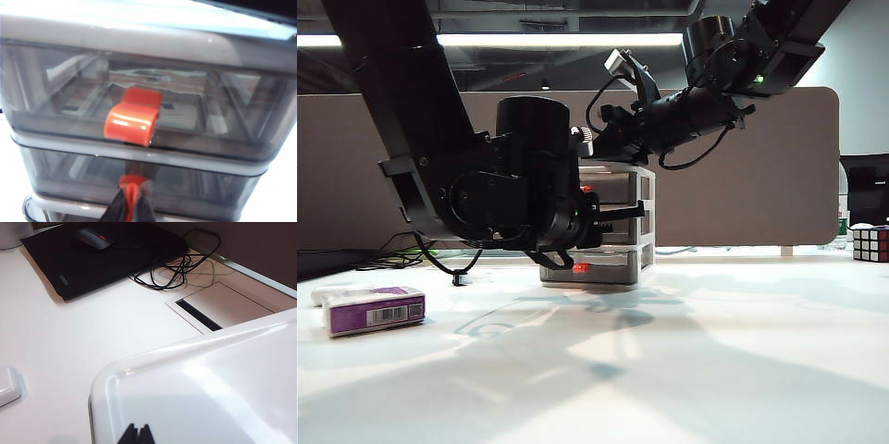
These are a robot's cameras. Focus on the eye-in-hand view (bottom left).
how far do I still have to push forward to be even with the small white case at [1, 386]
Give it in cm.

19.1 centimeters

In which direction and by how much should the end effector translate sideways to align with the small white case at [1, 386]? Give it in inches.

left by 7.7 inches

